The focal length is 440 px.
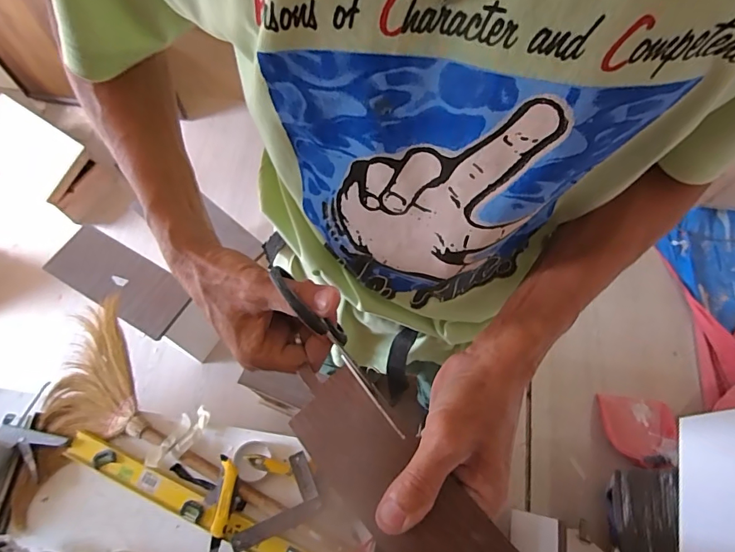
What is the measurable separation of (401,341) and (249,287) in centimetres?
18.6

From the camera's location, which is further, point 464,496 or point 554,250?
point 554,250

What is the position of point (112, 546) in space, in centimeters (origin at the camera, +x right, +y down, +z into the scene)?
(-52.2, 55.7, 88.7)

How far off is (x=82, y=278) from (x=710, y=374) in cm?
240.3

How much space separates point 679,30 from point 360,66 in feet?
0.410

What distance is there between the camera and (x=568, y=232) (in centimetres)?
33.1

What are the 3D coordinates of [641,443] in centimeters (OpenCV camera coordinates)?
(108.3, 66.5, 170.7)

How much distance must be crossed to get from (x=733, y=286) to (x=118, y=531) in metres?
2.492

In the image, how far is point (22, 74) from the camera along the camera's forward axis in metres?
2.230

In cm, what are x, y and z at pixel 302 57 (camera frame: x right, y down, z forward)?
(-2.9, -9.9, 20.9)

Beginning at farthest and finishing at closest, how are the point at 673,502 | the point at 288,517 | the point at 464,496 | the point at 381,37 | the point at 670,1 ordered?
the point at 673,502, the point at 288,517, the point at 464,496, the point at 381,37, the point at 670,1

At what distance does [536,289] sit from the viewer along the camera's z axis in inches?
11.81

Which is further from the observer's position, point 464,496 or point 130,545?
point 130,545

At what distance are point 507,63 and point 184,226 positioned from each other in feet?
0.772

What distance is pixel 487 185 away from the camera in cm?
24.4

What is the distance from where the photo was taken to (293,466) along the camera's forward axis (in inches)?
35.38

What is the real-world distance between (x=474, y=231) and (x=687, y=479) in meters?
0.809

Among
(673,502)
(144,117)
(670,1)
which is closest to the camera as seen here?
(670,1)

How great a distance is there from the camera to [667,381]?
72.59 inches

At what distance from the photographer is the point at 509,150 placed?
0.222 m

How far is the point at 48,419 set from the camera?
3.175 ft

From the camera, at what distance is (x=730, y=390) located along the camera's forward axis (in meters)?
1.743

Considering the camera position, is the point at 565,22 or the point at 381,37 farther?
the point at 381,37
